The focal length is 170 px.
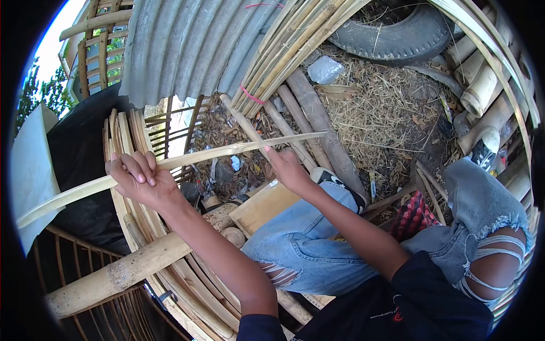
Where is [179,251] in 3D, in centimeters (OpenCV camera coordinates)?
(-29.3, 24.7, 41.1)

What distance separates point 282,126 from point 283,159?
48.3cm

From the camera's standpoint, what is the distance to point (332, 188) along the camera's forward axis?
1.983ft

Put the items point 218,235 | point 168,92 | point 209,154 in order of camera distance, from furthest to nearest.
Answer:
point 168,92
point 209,154
point 218,235

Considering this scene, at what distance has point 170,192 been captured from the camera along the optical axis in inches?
8.52

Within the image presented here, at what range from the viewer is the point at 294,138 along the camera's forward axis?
0.49 metres

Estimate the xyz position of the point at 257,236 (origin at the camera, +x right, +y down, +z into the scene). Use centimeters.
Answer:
(-5.1, 16.1, 38.3)

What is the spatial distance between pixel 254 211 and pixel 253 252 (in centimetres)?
29.6

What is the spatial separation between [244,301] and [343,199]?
451 millimetres

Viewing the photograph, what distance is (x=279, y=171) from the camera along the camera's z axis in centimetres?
35.9

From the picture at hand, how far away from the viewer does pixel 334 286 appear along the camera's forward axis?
34.6 cm

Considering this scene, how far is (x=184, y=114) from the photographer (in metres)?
3.41

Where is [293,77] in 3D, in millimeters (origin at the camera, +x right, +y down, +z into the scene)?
(60, -371, 648)

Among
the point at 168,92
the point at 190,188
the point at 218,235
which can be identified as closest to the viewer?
the point at 218,235

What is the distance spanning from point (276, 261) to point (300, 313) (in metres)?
0.48

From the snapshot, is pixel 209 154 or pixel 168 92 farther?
pixel 168 92

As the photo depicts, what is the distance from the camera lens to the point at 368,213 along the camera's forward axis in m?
0.71

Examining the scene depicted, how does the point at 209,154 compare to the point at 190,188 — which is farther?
the point at 190,188

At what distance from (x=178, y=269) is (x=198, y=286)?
3.73 inches

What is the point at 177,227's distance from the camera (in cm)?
21.5

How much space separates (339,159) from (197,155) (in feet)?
1.77

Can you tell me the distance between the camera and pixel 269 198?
2.299 feet
